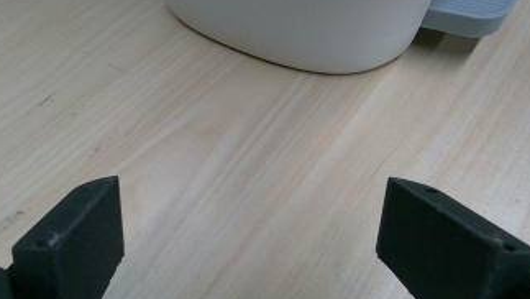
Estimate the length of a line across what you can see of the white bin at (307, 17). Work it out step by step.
Real size ≈ 13.4 cm
Edge pixels: (187, 25), (419, 25)
Size in pixels = 419 − 187 = 232 px
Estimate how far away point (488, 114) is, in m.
0.174
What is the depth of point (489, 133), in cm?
16.8
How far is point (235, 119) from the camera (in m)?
0.191
